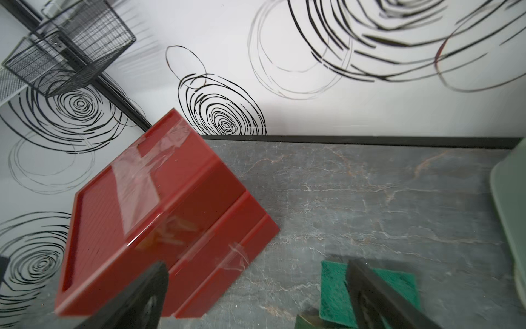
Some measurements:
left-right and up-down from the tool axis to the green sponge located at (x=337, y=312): Right: 106 mm; down: 189 mm
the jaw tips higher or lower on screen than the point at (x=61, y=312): Higher
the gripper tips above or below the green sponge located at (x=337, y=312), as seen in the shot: Above
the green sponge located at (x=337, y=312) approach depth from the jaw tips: 76 mm
